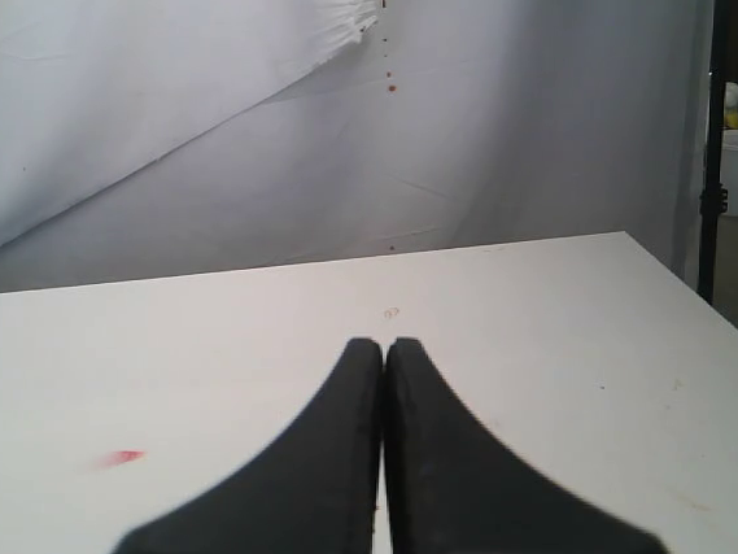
Taking depth into account, what's the distance between the dark stand at 712,148 and pixel 660,20? A rough figure will do. Say it as you would aloud.
=> twenty-two centimetres
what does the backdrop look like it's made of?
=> it looks like thin fabric or plastic sheeting.
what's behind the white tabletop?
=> a pale, wrinkled sheet hangs behind it.
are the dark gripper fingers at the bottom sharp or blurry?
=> blurry and out of focus
Tell me how far into the scene the dark stand at 712,148 sits, measured from the camera. A rough figure will do. Say it as you would aloud.
=> one hundred two centimetres
